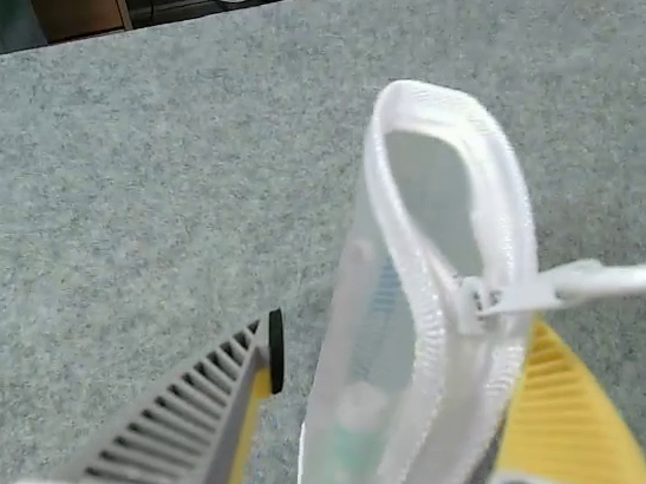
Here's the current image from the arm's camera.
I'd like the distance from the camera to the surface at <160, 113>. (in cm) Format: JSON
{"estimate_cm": 42.1}
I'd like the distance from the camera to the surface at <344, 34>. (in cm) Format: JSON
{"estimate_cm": 48.6}
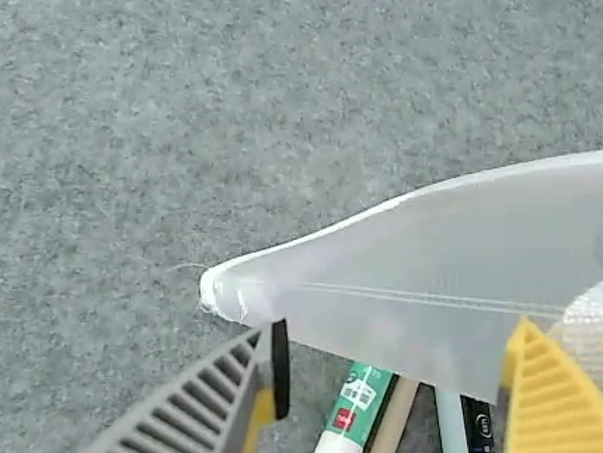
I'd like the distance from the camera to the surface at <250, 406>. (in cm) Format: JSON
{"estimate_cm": 11.0}
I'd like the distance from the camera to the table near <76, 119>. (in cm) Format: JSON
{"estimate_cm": 30.7}
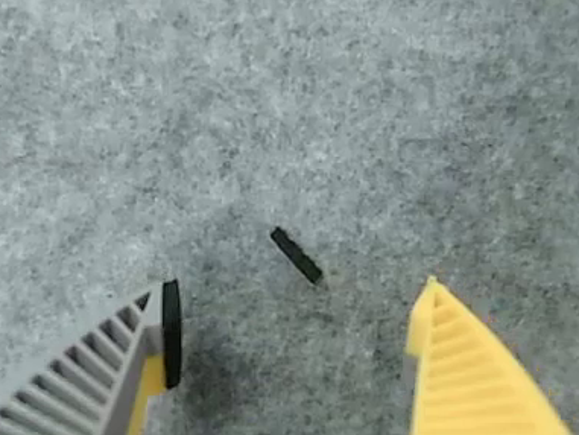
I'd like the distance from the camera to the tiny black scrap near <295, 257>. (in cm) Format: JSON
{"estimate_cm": 13.4}
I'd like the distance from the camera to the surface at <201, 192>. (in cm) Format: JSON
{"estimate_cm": 13.4}
